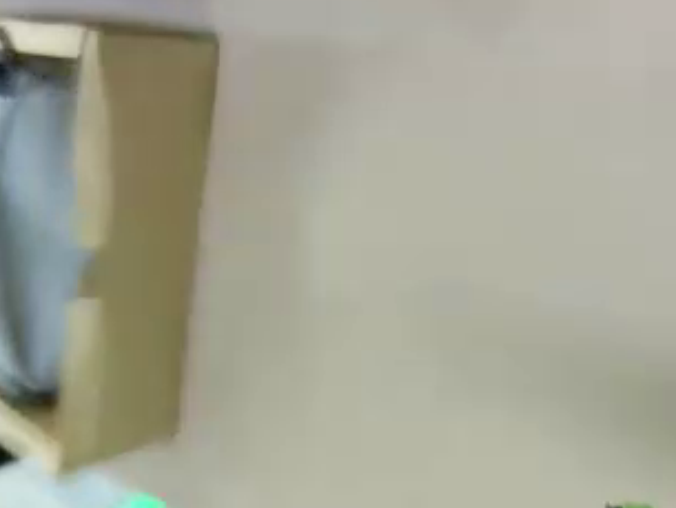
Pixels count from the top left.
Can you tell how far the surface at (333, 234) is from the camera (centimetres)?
Depth: 39.1 cm.
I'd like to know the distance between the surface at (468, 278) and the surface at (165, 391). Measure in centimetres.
Around 20.9 cm, point to point.
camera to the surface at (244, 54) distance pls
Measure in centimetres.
Its depth is about 41.5 cm.
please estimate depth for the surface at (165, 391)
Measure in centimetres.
46.3 cm from the camera.
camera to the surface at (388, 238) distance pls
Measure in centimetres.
37.1 cm.
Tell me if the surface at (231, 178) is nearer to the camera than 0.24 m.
no
